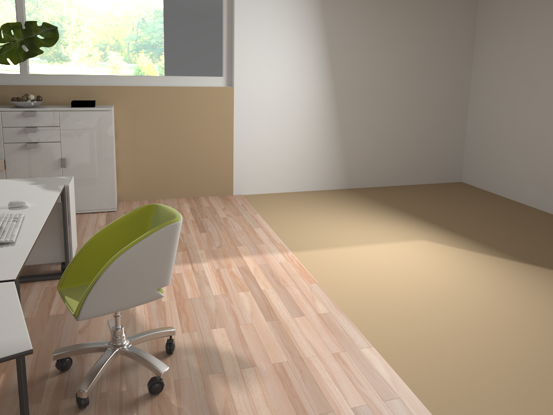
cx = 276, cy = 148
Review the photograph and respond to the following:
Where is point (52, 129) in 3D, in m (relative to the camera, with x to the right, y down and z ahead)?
(-2.22, -0.19, 4.70)

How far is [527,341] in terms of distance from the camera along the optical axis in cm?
278

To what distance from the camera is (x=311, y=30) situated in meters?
5.70

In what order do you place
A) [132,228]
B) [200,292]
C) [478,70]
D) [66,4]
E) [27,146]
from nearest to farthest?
[132,228] → [200,292] → [27,146] → [66,4] → [478,70]

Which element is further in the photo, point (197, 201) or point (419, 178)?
point (419, 178)

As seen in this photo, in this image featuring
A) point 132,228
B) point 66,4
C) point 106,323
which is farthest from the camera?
point 66,4

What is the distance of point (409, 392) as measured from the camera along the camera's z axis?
2318mm

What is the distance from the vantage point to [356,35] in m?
5.88

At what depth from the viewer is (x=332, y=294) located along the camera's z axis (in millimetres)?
3307

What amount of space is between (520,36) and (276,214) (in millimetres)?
3597

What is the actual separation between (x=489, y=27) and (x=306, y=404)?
545 centimetres

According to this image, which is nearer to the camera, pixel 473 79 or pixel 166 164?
pixel 166 164

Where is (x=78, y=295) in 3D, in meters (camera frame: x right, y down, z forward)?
(-0.95, 0.70, 2.27)

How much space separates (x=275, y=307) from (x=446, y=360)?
3.52 ft

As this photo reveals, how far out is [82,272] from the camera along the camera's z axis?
2396mm

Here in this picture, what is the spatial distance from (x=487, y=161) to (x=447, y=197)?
2.79 feet

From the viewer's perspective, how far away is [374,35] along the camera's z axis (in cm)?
595

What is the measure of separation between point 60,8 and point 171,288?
3.32 meters

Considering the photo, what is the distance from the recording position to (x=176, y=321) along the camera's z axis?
9.54ft

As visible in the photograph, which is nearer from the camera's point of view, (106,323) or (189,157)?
(106,323)

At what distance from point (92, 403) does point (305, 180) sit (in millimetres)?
4086

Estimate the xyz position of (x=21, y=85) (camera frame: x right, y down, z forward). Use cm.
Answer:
(-262, -65, 489)

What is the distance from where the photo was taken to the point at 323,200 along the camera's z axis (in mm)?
5655
